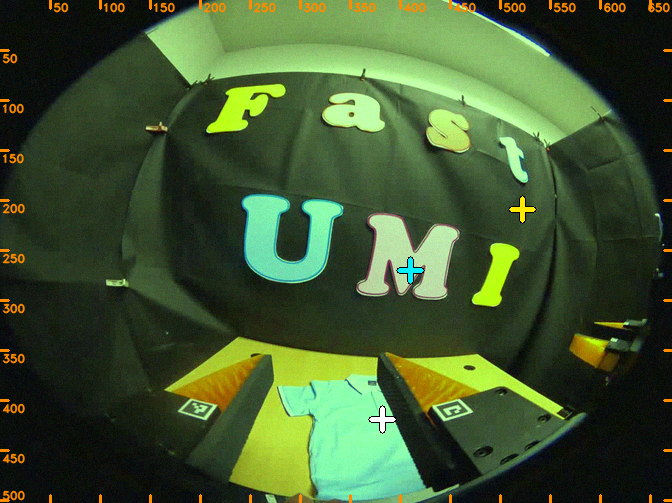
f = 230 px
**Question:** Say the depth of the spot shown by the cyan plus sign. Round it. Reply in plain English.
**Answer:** Measured from the camera, the spot shown by the cyan plus sign is 76 centimetres away.

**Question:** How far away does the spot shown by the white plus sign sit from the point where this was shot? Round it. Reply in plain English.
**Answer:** The spot shown by the white plus sign appears at a camera distance of 41 centimetres.

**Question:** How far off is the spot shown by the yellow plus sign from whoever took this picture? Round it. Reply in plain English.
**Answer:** Judging by eye, the spot shown by the yellow plus sign is 75 centimetres from the camera.

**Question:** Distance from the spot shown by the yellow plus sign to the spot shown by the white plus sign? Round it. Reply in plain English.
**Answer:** The distance from the spot shown by the white plus sign to the spot shown by the yellow plus sign is 107 centimetres.

